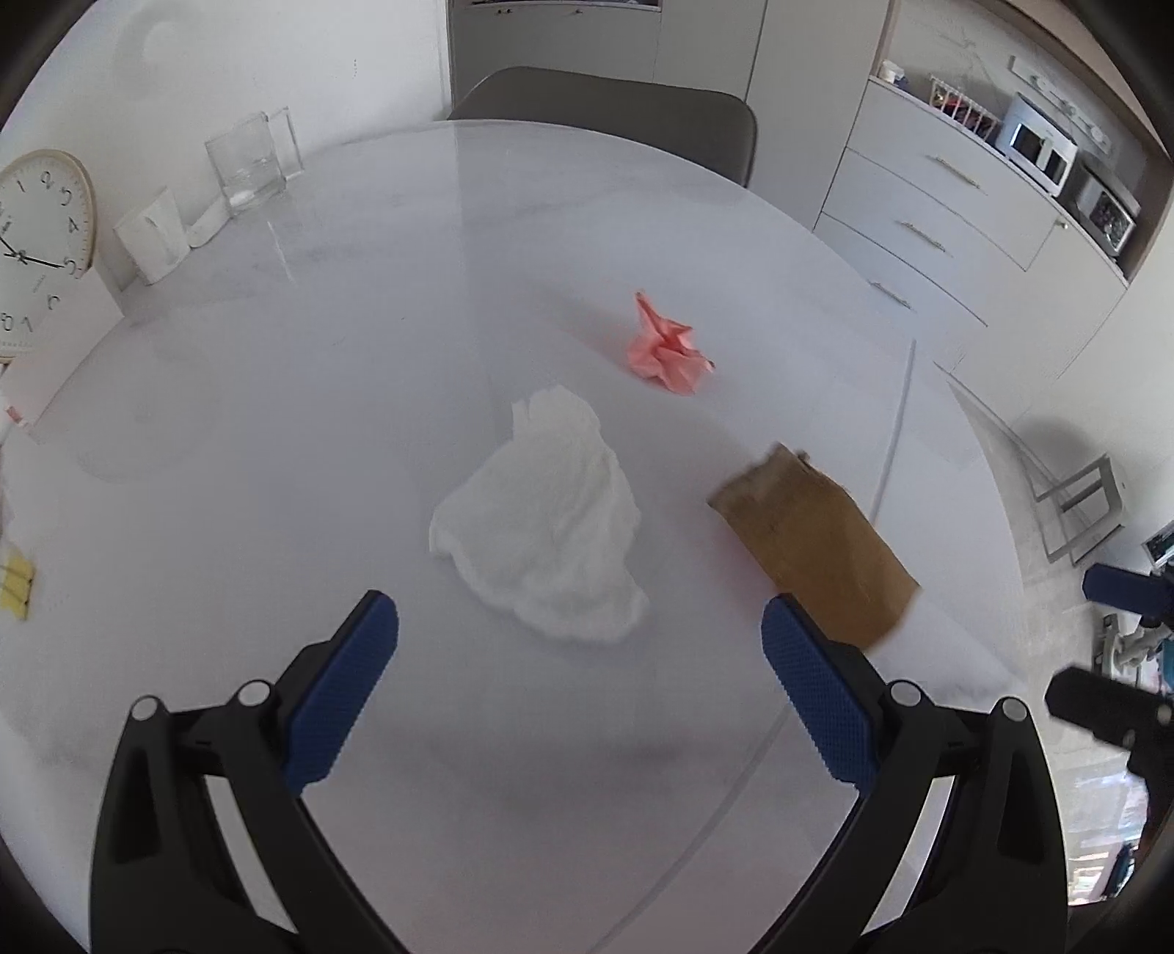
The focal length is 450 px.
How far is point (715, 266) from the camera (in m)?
0.32
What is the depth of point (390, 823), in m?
0.13
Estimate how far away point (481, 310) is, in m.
0.27
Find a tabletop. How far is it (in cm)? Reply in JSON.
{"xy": [367, 368], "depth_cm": 24.4}
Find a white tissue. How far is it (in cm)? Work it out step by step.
Location: (544, 514)
Edges: (503, 611), (617, 459)
Span in the image = √((617 − 503)² + (611 − 459)²) = 190 px
Real span ≈ 7.9 cm
Depth = focal length × real span / span in the image = 450 × 7.9 / 190 = 18.7 cm
